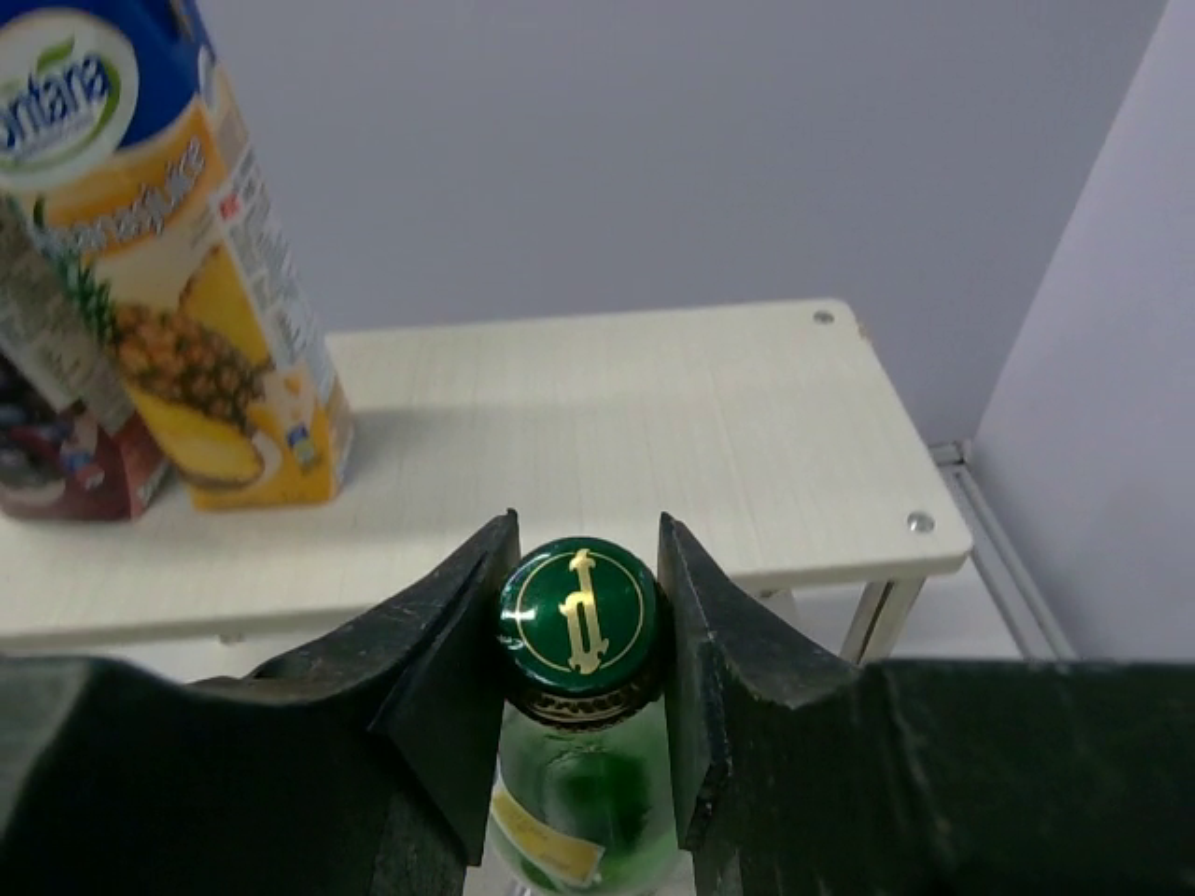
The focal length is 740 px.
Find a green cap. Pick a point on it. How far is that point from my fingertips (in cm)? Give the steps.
Where the fingertips would meet: pixel (586, 535), depth ≈ 14.9 cm
Green cap: pixel (579, 605), depth ≈ 11.7 cm
Ahead = object depth - fingertip depth = 11.7 - 14.9 = -3.2 cm
Right of the fingertips ≈ 0.0 cm
Down from the fingertips ≈ 0.7 cm
Straight-line distance = √(ahead² + right² + down²) = √((-3.2)² + 0.0² + 0.7²) = 3.3 cm
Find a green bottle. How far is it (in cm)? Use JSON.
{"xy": [583, 822], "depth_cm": 13.9}
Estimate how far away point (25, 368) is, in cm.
28.7
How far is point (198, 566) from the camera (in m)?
0.329
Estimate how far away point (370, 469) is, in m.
0.367
